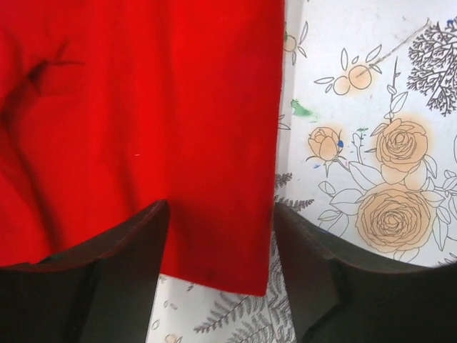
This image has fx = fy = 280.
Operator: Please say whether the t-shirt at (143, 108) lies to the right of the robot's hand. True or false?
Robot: false
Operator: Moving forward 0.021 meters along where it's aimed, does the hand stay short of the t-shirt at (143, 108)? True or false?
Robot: true
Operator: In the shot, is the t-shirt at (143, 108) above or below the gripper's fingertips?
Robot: above
